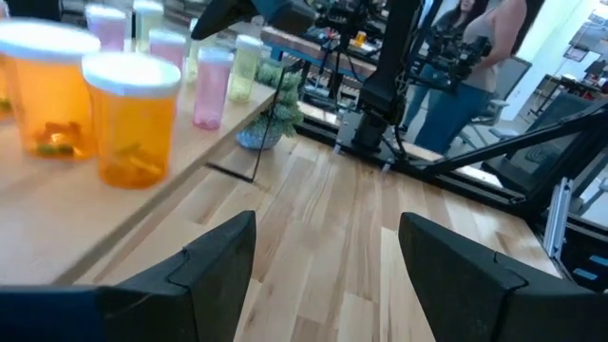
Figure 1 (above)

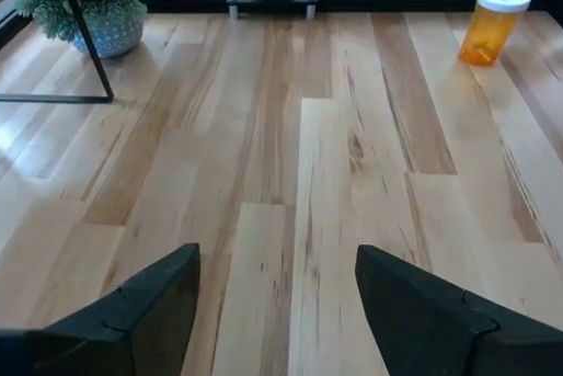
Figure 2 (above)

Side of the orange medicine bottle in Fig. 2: right.
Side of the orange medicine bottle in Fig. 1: left.
